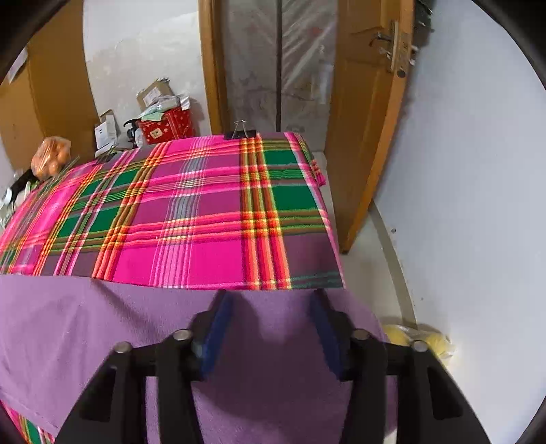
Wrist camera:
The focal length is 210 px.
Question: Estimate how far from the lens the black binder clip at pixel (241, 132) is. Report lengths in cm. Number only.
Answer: 28.2

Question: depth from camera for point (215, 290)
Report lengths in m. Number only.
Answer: 0.129

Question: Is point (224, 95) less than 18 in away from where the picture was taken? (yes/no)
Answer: No.

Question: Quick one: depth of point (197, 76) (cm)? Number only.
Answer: 92.6

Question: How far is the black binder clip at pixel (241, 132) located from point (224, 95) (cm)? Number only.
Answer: 120.2

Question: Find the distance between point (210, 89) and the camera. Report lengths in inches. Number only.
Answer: 39.6

